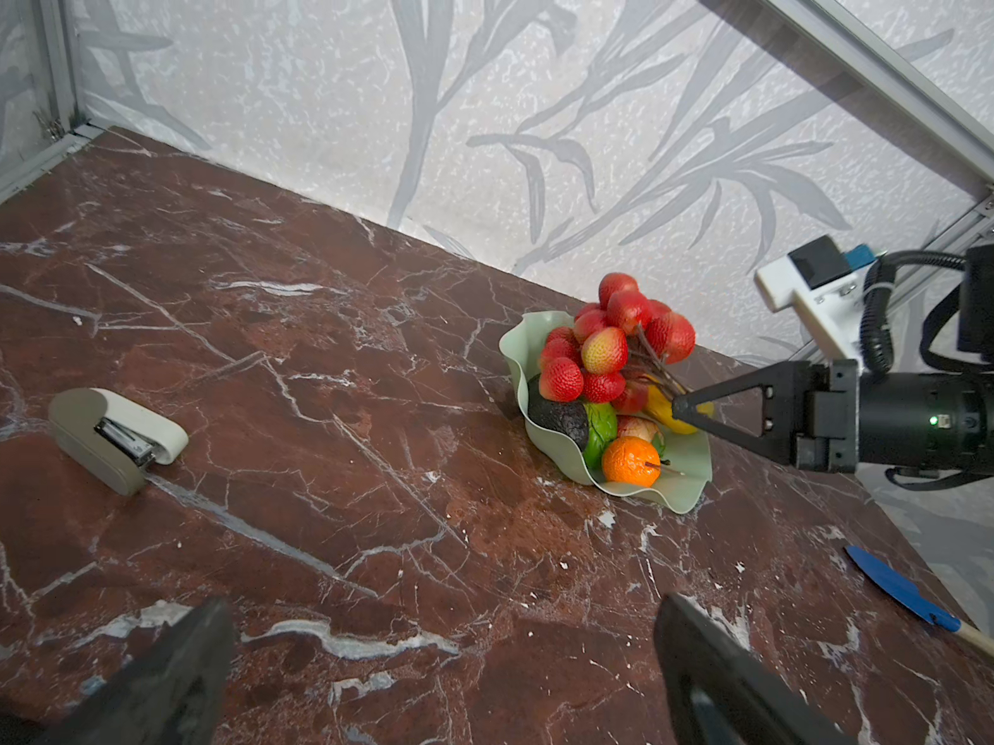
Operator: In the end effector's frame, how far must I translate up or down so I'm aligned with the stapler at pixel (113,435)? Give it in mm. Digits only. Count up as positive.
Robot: -51
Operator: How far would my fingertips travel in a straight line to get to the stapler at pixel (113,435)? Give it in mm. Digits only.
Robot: 244
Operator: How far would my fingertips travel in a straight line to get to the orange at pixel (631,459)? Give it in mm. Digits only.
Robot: 326
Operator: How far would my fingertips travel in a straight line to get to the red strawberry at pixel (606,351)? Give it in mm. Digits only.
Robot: 305
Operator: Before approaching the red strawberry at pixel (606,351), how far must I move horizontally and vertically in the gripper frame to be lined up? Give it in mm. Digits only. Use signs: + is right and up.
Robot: (141, -54)
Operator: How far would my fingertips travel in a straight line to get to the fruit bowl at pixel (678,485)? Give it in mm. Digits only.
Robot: 356
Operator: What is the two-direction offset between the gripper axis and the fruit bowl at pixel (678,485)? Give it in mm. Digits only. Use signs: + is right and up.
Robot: (213, -162)
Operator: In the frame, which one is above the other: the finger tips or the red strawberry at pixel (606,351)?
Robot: the red strawberry at pixel (606,351)
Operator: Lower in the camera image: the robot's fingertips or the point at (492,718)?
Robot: the point at (492,718)
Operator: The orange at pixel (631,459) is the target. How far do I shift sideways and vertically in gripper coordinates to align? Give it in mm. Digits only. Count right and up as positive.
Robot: (170, -140)
